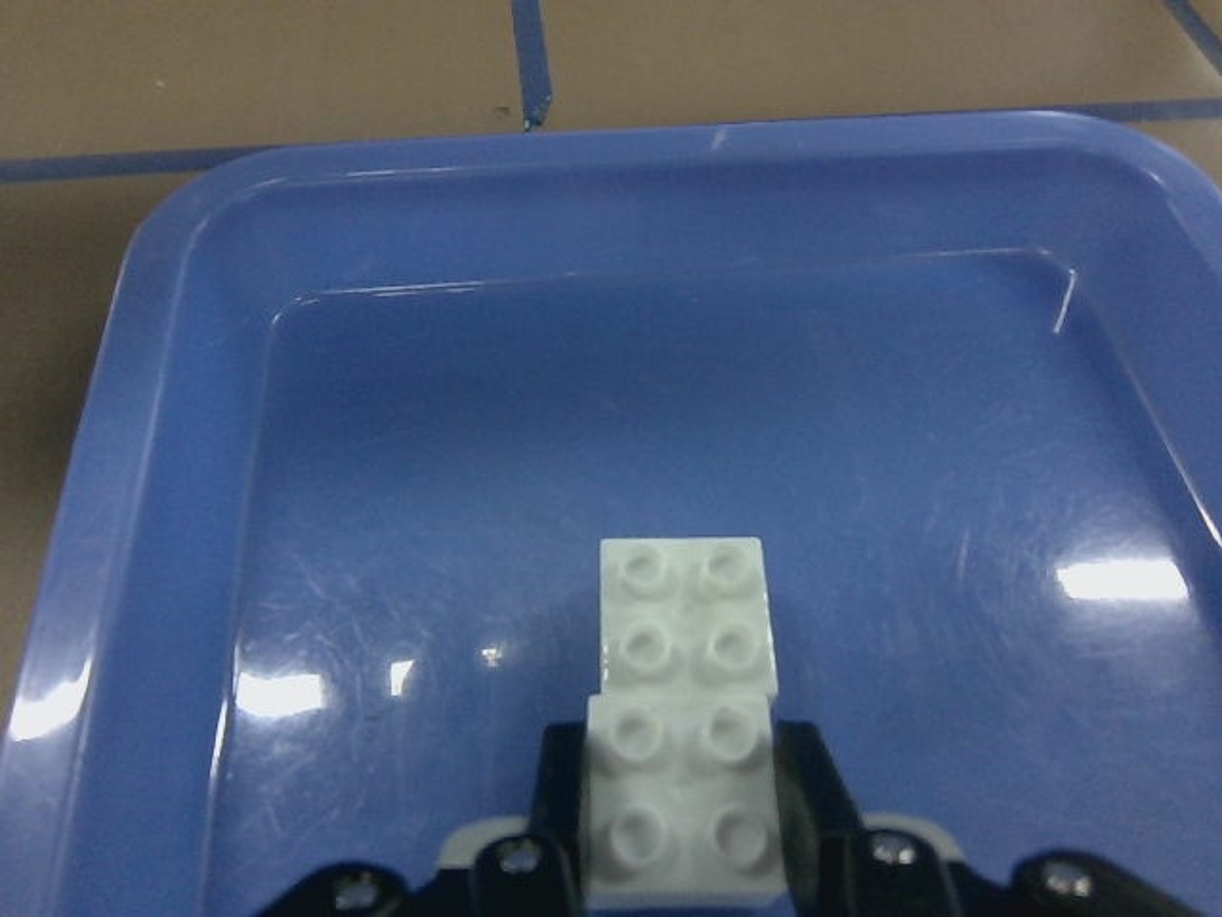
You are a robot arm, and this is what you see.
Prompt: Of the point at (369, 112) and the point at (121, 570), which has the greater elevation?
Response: the point at (121, 570)

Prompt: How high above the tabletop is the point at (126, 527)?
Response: approx. 2.9 centimetres

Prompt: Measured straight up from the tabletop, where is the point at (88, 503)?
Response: approx. 3.1 centimetres

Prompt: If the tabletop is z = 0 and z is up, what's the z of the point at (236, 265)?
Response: approx. 1.9 centimetres

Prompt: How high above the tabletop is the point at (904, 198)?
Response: approx. 2.0 centimetres

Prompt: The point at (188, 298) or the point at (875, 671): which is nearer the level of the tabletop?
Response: the point at (875, 671)

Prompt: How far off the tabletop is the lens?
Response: approx. 17.6 centimetres

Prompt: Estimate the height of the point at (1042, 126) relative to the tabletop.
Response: approx. 3.3 centimetres

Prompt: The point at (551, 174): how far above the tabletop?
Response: approx. 3.1 centimetres

